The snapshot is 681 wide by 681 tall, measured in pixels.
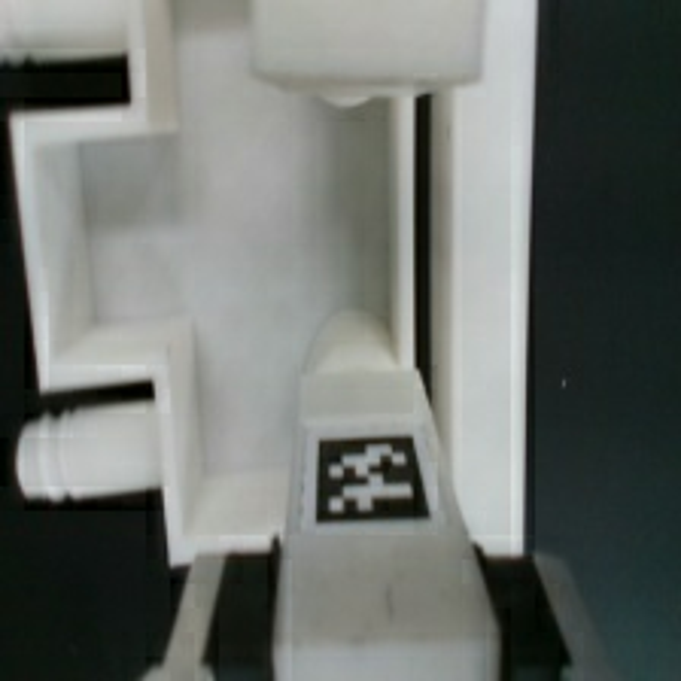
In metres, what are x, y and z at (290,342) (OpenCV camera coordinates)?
(-0.018, 0.001, 0.156)

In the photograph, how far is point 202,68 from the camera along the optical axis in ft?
0.475

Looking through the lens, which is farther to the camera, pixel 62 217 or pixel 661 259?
pixel 661 259

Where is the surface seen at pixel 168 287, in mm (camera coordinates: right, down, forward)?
(-56, -8, 153)

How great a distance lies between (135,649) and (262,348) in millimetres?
79

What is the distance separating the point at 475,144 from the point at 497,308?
1.00 inches

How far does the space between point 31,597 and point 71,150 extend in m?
0.091

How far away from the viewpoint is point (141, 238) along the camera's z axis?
0.150 metres

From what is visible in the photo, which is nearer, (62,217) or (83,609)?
(62,217)

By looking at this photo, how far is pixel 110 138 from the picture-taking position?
0.480ft

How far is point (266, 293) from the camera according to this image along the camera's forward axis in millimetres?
154

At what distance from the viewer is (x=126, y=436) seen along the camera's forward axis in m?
0.141

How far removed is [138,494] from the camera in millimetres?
164

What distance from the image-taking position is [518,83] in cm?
12.2

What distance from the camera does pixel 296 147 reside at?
0.148 meters

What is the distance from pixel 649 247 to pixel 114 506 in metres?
0.185

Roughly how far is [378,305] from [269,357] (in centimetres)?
3.7

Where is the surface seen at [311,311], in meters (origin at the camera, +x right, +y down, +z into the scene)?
(-0.011, -0.004, 0.155)

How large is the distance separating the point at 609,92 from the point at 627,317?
42mm

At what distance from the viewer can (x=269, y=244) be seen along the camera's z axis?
5.99 inches
